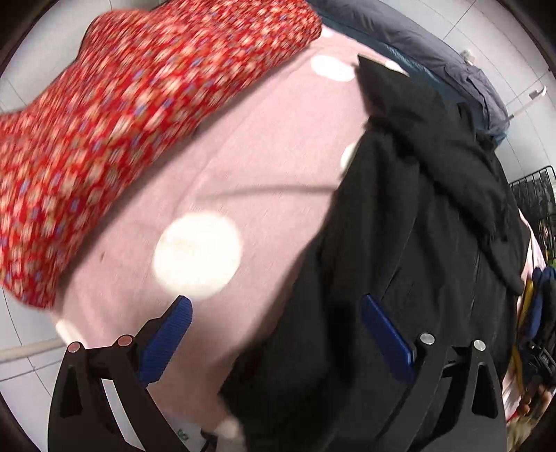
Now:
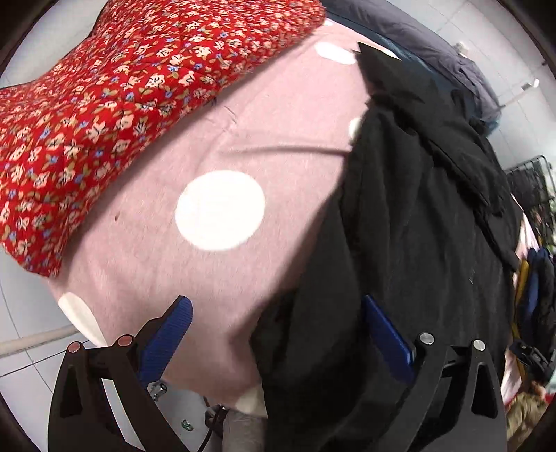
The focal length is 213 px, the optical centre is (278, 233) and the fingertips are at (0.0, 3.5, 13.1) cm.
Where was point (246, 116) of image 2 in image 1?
[227, 150]
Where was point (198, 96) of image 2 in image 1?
[171, 134]
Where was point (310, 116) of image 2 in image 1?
[298, 146]
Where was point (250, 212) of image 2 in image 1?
[227, 259]
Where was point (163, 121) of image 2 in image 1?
[136, 165]
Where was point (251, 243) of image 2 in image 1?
[225, 292]
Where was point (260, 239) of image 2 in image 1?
[235, 287]
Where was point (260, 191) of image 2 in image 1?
[238, 235]
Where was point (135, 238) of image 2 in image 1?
[118, 280]
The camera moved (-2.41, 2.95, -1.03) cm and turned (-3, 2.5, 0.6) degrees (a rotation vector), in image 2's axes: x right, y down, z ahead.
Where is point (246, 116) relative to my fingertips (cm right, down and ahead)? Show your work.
In image 1: (227, 150)
Lens distortion: large, but it mostly cancels out here
Corrected for the turn = (227, 150) rotated by (3, -2.5, -0.6) degrees = (215, 136)
Shift in x = 215 - 246 = -31 px
Pixels from centre = 215 - 278 = -63 px
Depth = (focal length × move right - pixels from centre × move ahead) / shift = (213 × (-2.41) - (-63) × (-1.03)) / (-31) = (-513.33 - 64.89) / (-31) = -578.22 / (-31) = 18.7 cm
Right of the camera ≈ -3.2 cm
Down from the camera ≈ -11.6 cm
From the fingertips = (right, down, depth) - fingertips = (-3.2, -11.6, 18.7) - (0.0, 3.5, 13.1) = (-3.2, -15.1, 5.6) cm
Between the fingers? no
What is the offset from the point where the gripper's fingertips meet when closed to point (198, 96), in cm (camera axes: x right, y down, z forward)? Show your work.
In image 1: (171, 134)
Lens distortion: large, but it mostly cancels out here
Corrected for the turn = (171, 134) rotated by (3, -2.5, -0.6) degrees = (155, 119)
Shift in x = 155 - 198 = -43 px
Pixels from centre = 155 - 278 = -123 px
Depth = (focal length × move right - pixels from centre × move ahead) / shift = (213 × (-2.41) - (-123) × (-1.03)) / (-43) = (-513.33 - 126.69) / (-43) = -640.02 / (-43) = 14.9 cm
Right of the camera ≈ -7.0 cm
Down from the camera ≈ -12.0 cm
From the fingertips = (right, down, depth) - fingertips = (-7.0, -12.0, 14.9) - (0.0, 3.5, 13.1) = (-7.0, -15.5, 1.8) cm
Between the fingers? no
